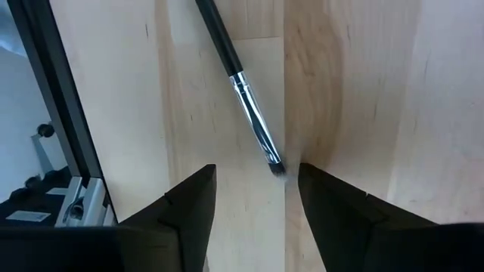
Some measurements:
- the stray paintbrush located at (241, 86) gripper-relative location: Left 1.0 cm, up 3.9 cm, forward 0.1 cm
